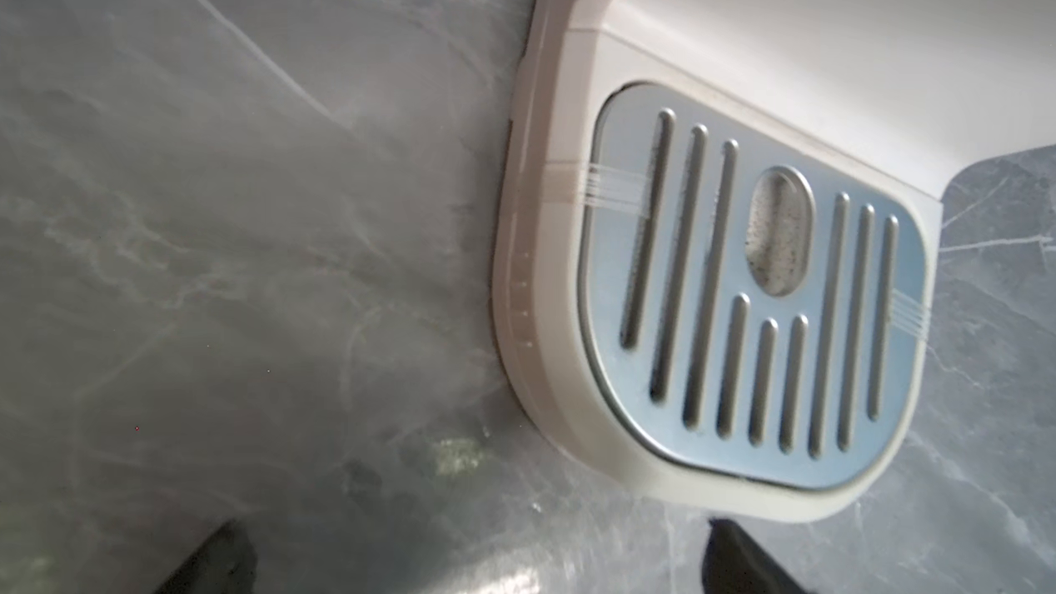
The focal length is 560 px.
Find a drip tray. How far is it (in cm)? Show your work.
Position in the image: (753, 282)
Edge pixels: (715, 471), (777, 141)
Size in the image = sqrt((777 - 715)**2 + (471 - 141)**2) = 336 px
Physical size ~ 7.1 cm
Depth = focal length * physical size / size in the image = 560 * 7.1 / 336 = 11.8 cm
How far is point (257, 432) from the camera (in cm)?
10.6
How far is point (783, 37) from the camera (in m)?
0.12
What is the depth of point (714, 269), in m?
0.12
